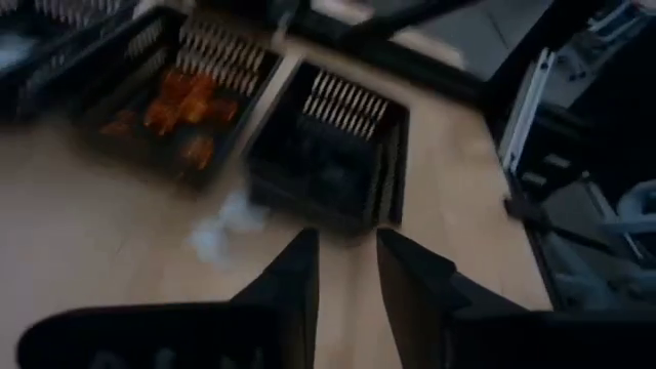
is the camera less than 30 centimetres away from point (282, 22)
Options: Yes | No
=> No
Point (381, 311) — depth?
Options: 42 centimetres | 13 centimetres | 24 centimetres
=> 24 centimetres
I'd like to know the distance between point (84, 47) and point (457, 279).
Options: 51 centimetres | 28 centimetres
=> 28 centimetres
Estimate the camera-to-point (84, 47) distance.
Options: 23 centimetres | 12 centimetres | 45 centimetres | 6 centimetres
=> 23 centimetres
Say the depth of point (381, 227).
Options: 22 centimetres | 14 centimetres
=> 22 centimetres
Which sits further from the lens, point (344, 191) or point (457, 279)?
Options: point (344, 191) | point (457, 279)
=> point (344, 191)
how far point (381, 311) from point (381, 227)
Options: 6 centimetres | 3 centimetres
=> 6 centimetres
